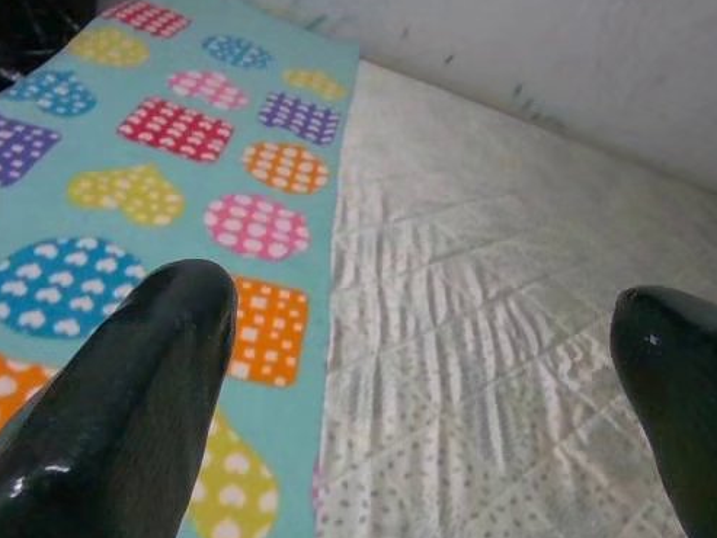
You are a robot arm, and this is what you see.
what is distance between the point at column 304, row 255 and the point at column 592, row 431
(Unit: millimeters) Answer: 391 mm.
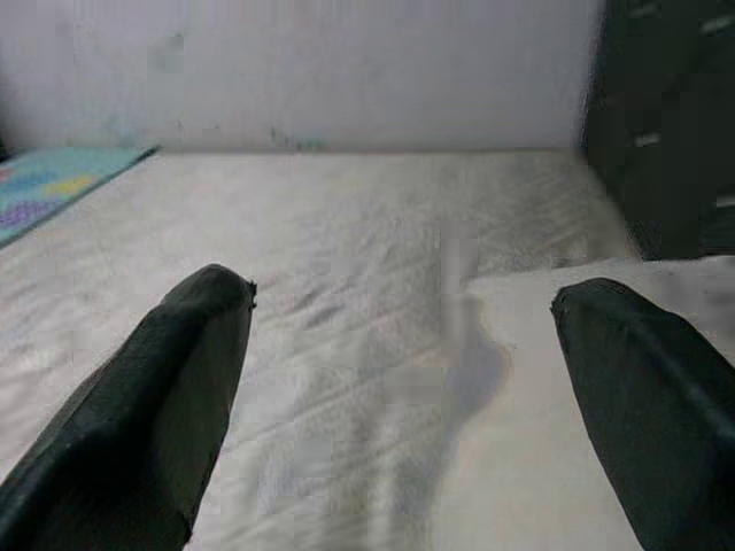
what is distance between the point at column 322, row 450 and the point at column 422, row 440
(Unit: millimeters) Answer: 113 mm.
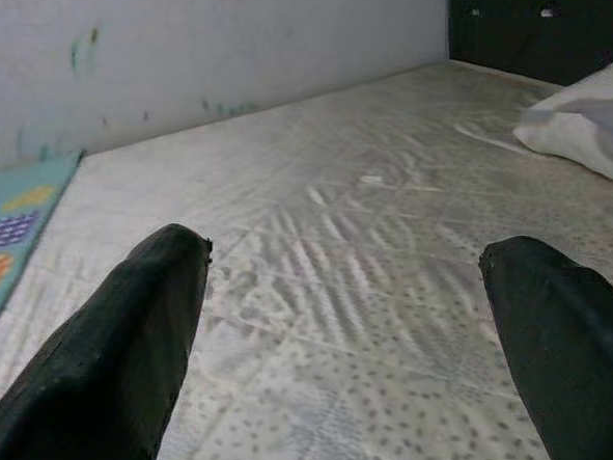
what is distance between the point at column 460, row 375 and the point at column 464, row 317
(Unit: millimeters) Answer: 82 mm.
